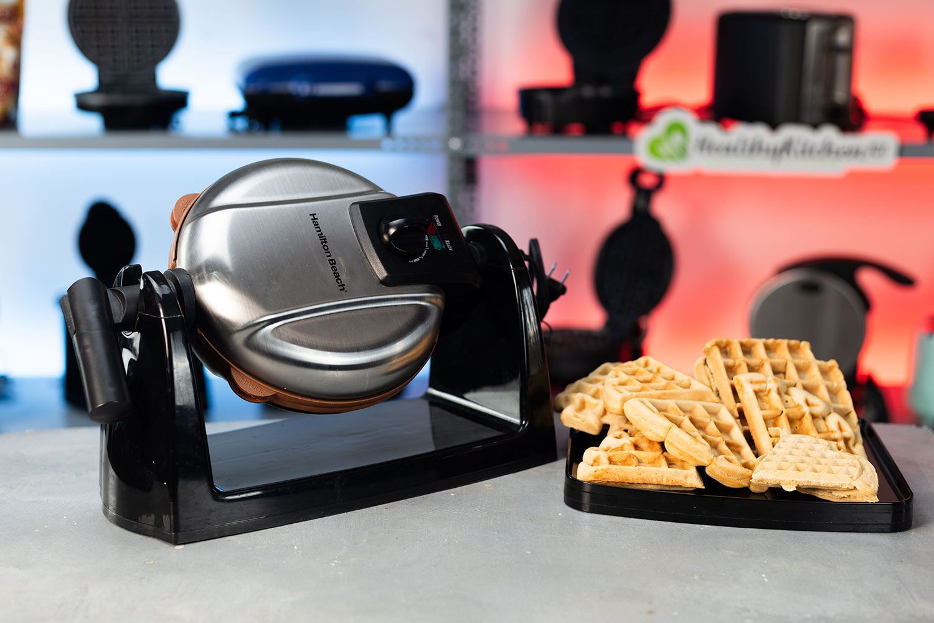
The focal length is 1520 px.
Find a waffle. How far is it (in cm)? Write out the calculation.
Location: (782, 368)
Edges: (705, 351), (851, 400)
Apparent span = √((851 - 705)² + (400 - 351)²) = 154 px
Real span ≈ 12.6 cm
Depth = focal length · real span / apparent span = 1520 · 12.6 / 154 = 124.4 cm
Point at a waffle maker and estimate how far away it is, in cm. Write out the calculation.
Location: (312, 349)
Edges: (88, 390), (562, 290)
Apparent span = √((562 - 88)² + (390 - 290)²) = 484 px
Real span ≈ 35.4 cm
Depth = focal length · real span / apparent span = 1520 · 35.4 / 484 = 111.2 cm
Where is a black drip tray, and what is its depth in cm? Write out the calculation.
Location: (746, 501)
Edges: (564, 492), (909, 503)
Apparent span = √((909 - 564)² + (503 - 492)²) = 345 px
Real span ≈ 24.8 cm
Depth = focal length · real span / apparent span = 1520 · 24.8 / 345 = 109.3 cm
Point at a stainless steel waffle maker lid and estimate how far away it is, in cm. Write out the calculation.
Location: (317, 281)
Edges: (172, 256), (474, 284)
Apparent span = √((474 - 172)² + (284 - 256)²) = 303 px
Real span ≈ 22.0 cm
Depth = focal length · real span / apparent span = 1520 · 22.0 / 303 = 110.4 cm
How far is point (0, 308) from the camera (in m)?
2.595
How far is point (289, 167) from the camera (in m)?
1.144
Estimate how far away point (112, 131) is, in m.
2.190
